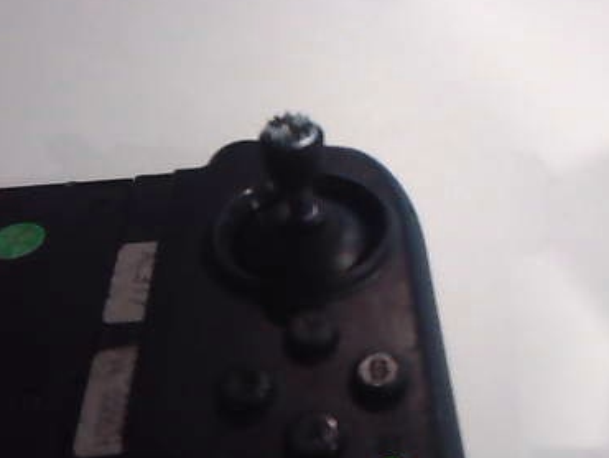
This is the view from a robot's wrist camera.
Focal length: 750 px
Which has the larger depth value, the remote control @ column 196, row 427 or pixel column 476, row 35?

pixel column 476, row 35

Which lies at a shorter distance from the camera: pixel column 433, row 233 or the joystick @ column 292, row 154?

the joystick @ column 292, row 154

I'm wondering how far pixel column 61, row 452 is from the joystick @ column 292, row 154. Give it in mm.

53 mm

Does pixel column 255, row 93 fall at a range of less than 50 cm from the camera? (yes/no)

yes

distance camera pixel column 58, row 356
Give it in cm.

12.2 cm

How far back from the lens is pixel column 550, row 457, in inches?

5.3 in

